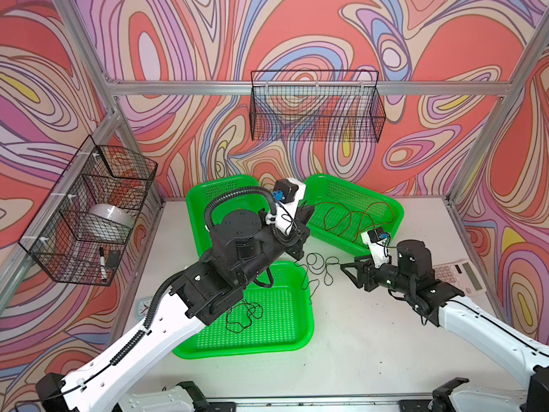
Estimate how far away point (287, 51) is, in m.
0.88
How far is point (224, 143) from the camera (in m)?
1.09
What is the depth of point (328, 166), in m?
1.18
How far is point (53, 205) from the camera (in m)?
0.69
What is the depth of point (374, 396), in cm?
80.0
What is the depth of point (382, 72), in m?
0.93
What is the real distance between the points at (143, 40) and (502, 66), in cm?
102.9
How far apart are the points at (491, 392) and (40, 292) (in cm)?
95.2
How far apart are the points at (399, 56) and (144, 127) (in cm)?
83.4
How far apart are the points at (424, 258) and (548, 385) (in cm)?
27.5
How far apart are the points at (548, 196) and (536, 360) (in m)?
0.56
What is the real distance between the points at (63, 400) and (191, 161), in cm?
89.8
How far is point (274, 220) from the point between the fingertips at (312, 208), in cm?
13.0
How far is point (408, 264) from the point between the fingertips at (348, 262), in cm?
20.1
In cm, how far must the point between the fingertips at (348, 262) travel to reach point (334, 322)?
20.3
